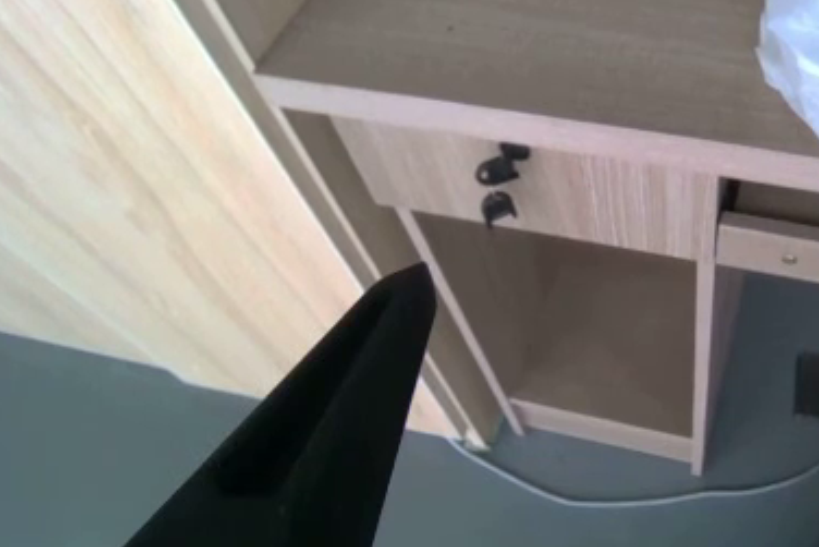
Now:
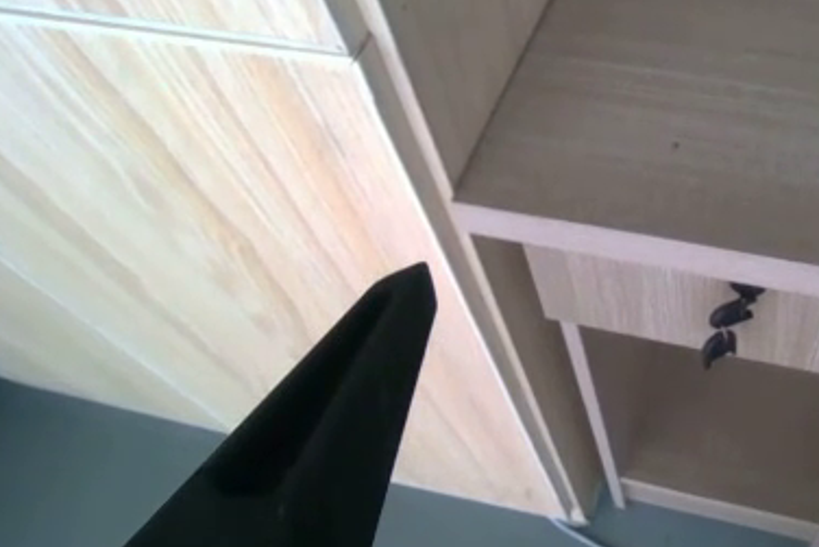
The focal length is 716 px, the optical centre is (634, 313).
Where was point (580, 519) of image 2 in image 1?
[477, 442]
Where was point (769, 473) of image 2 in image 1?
[649, 394]
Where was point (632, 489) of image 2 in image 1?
[527, 414]
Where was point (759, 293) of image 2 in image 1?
[526, 155]
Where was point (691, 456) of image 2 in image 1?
[577, 379]
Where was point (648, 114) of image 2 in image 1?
[432, 5]
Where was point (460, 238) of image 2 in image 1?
[273, 112]
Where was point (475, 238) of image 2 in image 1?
[288, 113]
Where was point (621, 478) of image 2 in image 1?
[510, 398]
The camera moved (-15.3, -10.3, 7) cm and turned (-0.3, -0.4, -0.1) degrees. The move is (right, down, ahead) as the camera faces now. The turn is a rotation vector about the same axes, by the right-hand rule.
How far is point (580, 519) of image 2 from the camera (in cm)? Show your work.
Match in image 1: (477, 442)
Lens distortion: small
With the camera's turn undone = (477, 442) rotated by (0.3, 0.4, 0.1) degrees = (482, 438)
Parallax in x = 482 - 580 = -98 px
Pixels from centre = 482 - 634 = -152 px
Depth = (focal length * move right - pixels from centre * move ahead) / parallax = (716 * (-15.3) - (-152) * 7) / (-98) = (-10954.8 - (-1064)) / (-98) = -9890.8 / (-98) = 100.9 cm
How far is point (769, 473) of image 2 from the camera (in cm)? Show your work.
Match in image 1: (649, 394)
Lens distortion: small
With the camera's turn undone = (649, 394) rotated by (0.3, 0.4, 0.1) degrees = (654, 390)
Parallax in x = 654 - 769 = -115 px
Pixels from centre = 654 - 634 = 20 px
Depth = (focal length * move right - pixels from centre * move ahead) / parallax = (716 * (-15.3) - 20 * 7) / (-115) = (-10954.8 - 140) / (-115) = -11094.8 / (-115) = 96.5 cm
